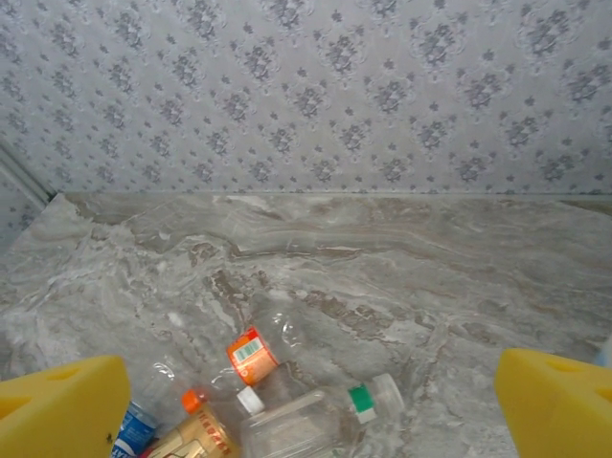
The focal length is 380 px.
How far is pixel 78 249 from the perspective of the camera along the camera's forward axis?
683mm

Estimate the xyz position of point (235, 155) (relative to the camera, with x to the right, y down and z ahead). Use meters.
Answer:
(-0.123, -0.128, 0.650)

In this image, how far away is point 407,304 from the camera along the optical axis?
1.572 feet

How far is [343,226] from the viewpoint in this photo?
23.20 inches

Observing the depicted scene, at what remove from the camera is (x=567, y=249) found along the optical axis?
48.3 centimetres

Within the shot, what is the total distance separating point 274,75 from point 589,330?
49.9 centimetres

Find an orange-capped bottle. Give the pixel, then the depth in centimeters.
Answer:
[199, 433], 36.4 centimeters

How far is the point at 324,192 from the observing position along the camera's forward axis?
649mm

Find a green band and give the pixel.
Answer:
(361,399)

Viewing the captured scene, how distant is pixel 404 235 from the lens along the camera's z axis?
1.810 feet

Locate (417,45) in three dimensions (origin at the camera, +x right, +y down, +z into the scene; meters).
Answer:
(0.134, -0.222, 0.448)

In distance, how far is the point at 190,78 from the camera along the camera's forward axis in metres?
0.55

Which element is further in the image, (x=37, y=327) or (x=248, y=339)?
(x=37, y=327)

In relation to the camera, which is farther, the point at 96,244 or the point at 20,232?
the point at 20,232

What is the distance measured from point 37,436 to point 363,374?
407 mm

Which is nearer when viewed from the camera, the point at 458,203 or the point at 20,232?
the point at 458,203

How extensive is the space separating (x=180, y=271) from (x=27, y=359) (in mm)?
248

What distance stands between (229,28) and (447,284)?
0.44 m

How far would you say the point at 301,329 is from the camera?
0.49 metres
